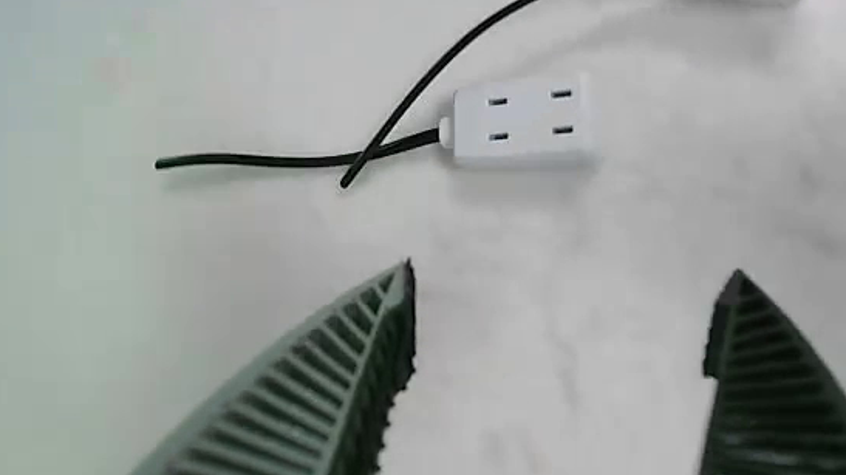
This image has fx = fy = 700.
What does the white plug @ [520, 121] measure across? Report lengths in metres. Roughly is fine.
0.03 m
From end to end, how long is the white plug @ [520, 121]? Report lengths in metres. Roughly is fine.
0.05 m
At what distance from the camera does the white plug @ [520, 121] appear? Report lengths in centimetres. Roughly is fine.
22 cm
